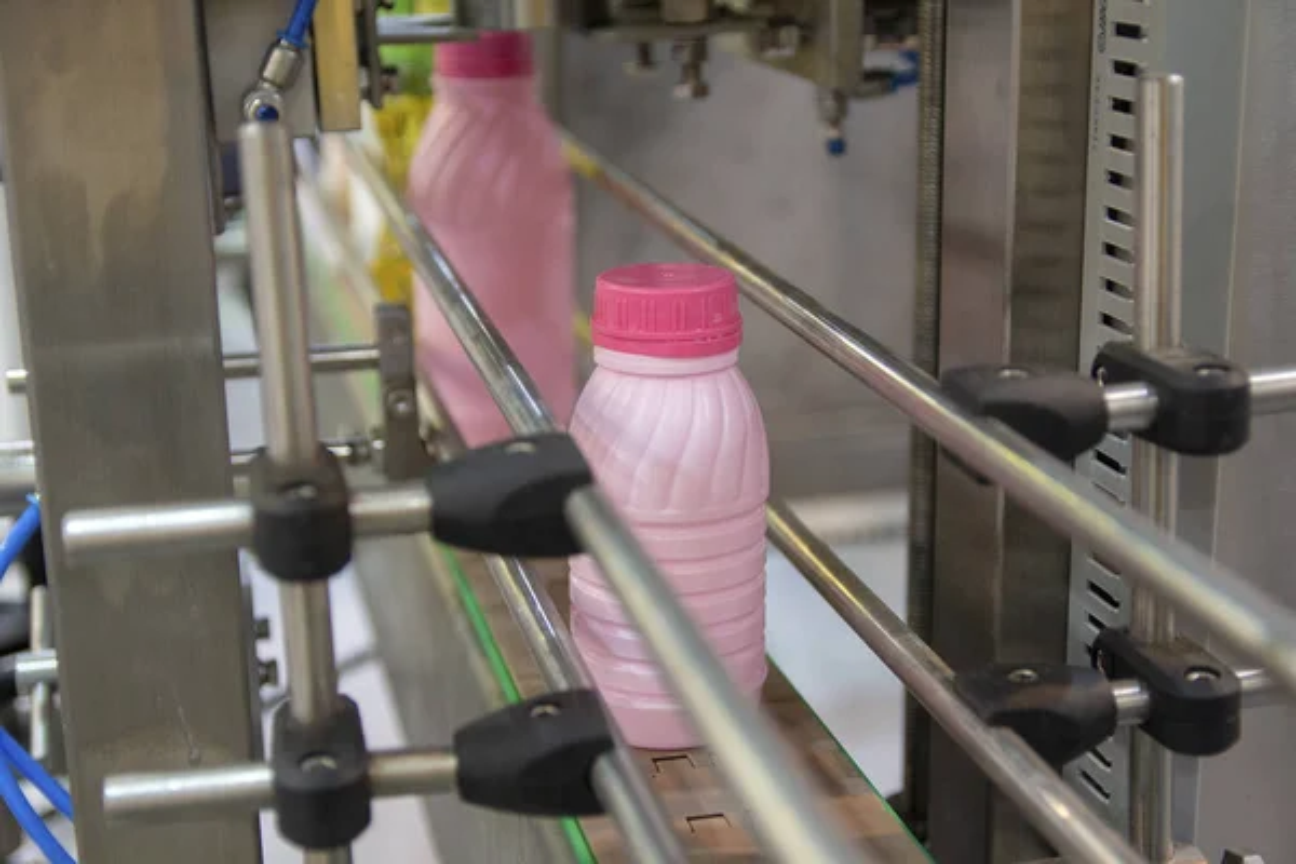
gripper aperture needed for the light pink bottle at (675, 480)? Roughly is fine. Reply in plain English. The breadth of the light pink bottle at (675, 480) is about 5 cm.
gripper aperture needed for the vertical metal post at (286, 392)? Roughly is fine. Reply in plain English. The breadth of the vertical metal post at (286, 392) is about 1 cm.
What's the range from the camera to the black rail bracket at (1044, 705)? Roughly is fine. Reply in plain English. The depth of the black rail bracket at (1044, 705) is 60 cm.
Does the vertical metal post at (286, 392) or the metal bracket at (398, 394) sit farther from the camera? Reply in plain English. When the vertical metal post at (286, 392) and the metal bracket at (398, 394) are compared by camera distance, the farther is the metal bracket.
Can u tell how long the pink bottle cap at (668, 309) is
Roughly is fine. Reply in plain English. Based on the photo, the length of the pink bottle cap at (668, 309) is estimated at 4 cm.
